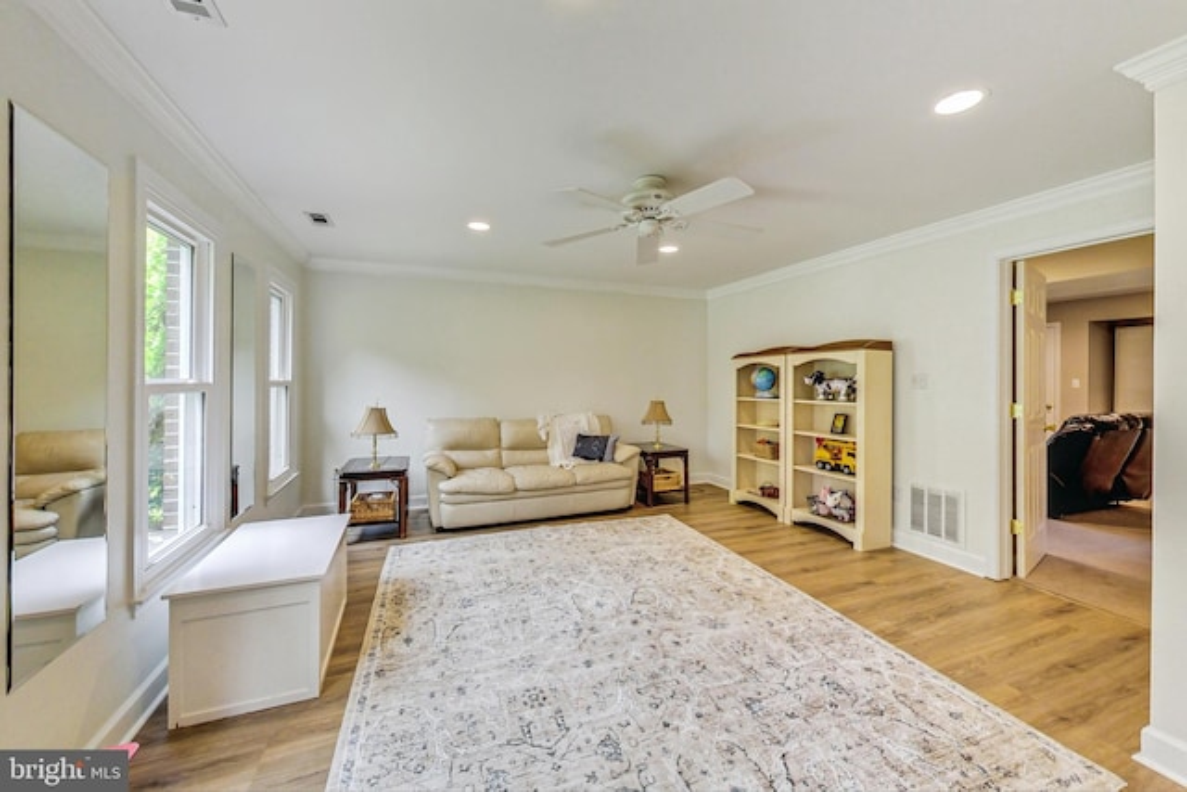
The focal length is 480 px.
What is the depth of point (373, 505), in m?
4.07
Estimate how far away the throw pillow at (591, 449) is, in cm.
508.2
